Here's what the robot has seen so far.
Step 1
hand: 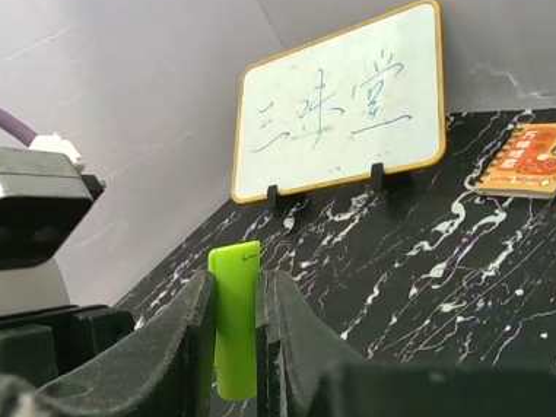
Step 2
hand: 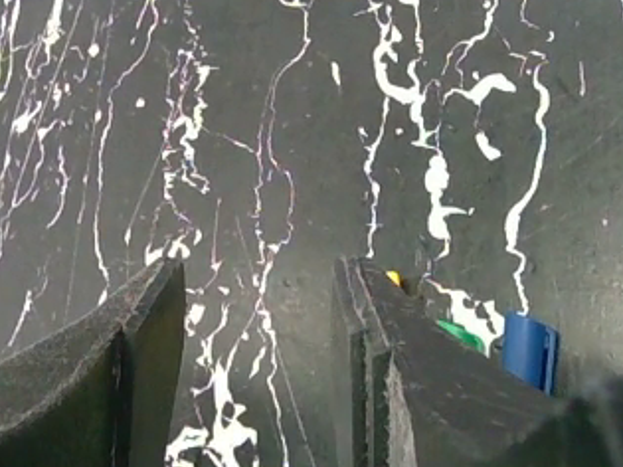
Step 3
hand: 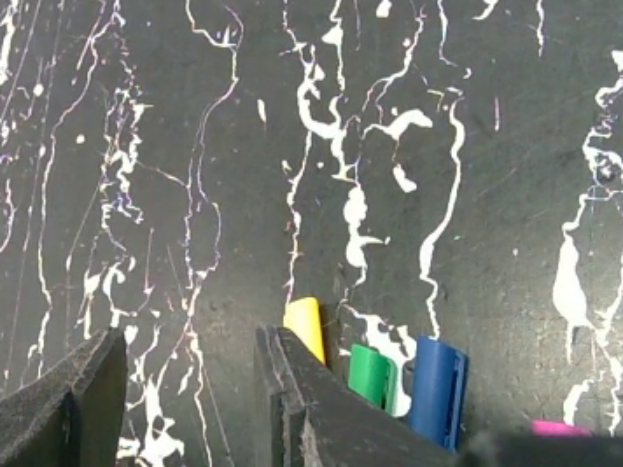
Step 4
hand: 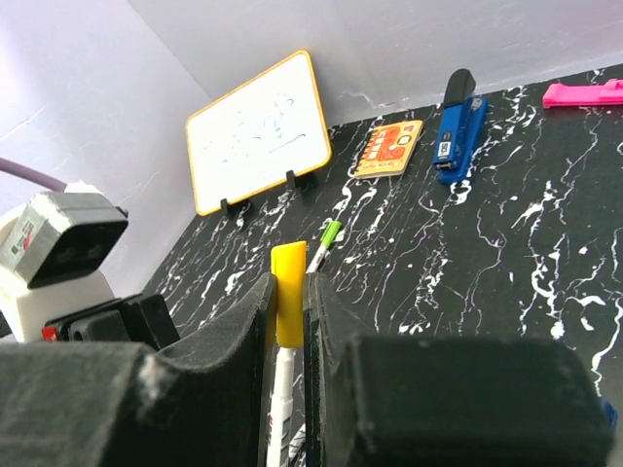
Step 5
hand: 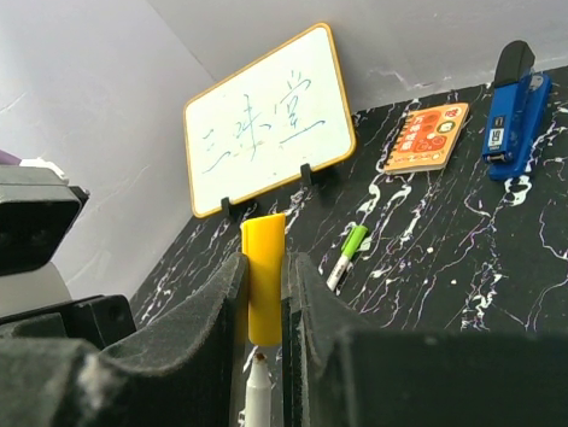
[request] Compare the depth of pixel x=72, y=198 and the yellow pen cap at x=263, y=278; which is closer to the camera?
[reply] yellow pen cap at x=263, y=278
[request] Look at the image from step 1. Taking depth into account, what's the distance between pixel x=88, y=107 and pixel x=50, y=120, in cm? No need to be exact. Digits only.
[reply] 5
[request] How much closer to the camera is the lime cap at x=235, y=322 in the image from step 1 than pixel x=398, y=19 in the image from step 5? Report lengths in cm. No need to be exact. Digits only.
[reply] 45
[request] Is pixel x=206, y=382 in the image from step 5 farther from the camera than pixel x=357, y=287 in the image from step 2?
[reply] No
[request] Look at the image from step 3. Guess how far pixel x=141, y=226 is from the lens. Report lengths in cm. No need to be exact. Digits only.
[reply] 29
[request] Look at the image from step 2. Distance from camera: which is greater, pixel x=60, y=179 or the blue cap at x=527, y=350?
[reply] pixel x=60, y=179
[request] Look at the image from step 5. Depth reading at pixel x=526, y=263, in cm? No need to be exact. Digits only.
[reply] 37
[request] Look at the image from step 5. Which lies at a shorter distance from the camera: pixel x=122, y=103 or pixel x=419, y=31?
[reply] pixel x=419, y=31
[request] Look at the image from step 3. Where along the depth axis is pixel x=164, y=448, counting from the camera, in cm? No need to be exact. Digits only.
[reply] 26
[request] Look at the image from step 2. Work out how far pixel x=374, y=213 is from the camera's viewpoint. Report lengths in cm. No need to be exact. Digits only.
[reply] 27
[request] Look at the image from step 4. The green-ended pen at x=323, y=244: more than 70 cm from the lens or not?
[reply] No
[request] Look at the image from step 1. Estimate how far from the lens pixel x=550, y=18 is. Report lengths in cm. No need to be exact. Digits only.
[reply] 59
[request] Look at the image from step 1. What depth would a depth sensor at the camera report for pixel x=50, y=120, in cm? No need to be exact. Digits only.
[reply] 74
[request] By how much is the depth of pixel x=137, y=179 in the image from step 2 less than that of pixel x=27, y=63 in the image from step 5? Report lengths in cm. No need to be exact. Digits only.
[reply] 37
